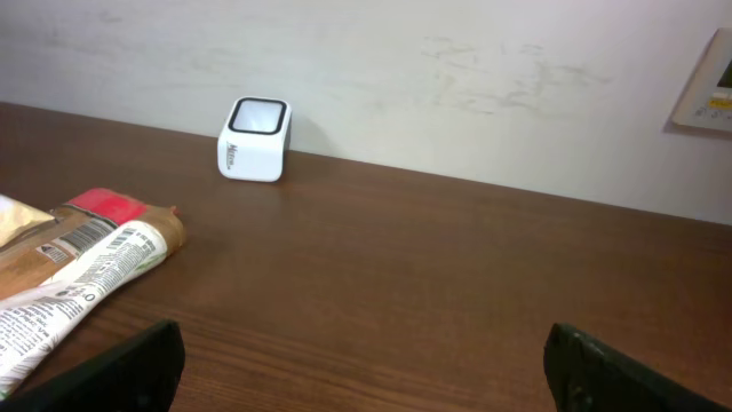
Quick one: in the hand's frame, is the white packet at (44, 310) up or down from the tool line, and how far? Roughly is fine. 10 centimetres down
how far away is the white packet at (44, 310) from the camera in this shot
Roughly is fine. 26 centimetres
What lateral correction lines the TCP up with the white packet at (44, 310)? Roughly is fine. 22 centimetres to the left
